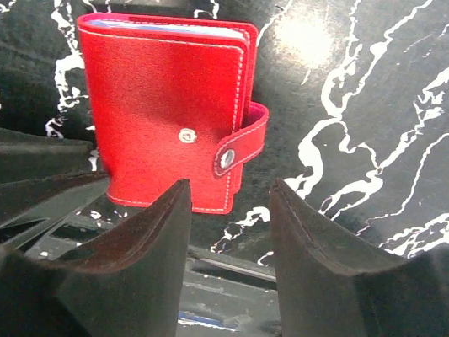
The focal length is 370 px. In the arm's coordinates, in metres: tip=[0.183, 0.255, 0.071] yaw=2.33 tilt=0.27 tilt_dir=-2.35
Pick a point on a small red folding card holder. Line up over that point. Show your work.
Small red folding card holder: at (169, 66)
Where the gripper would land: (229, 145)
Offset right in the image ≈ -0.026 m
Offset up in the image ≈ 0.035 m
Image right, in the arm's axes = (cos(yaw), sin(yaw)) = (cos(2.33), sin(2.33)) = (-0.688, 0.725)
Image up, in the arm's axes = (-sin(yaw), cos(yaw)) = (-0.725, -0.688)
Move = offset right * image right + offset up * image up = -0.026 * (-0.688, 0.725) + 0.035 * (-0.725, -0.688) = (-0.007, -0.043) m
Goal = tip + move = (0.183, 0.255) + (-0.007, -0.043) = (0.176, 0.212) m
Length of the move = sqrt((-0.007)^2 + (-0.043)^2) = 0.044 m
Lined up to begin with (within 0.02 m)? 0.044 >= 0.02, so no
